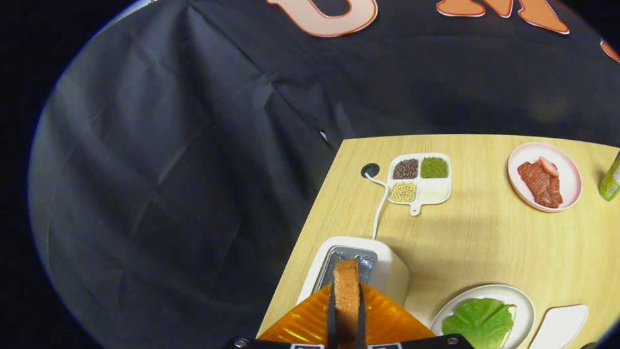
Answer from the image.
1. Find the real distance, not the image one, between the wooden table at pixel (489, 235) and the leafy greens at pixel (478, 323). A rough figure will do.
20 cm
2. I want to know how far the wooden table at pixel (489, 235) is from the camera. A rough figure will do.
31 cm
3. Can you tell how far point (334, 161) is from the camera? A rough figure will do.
72 cm
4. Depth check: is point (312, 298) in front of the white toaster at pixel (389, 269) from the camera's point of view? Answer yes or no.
Yes
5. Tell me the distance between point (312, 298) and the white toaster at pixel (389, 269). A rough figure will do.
17 cm
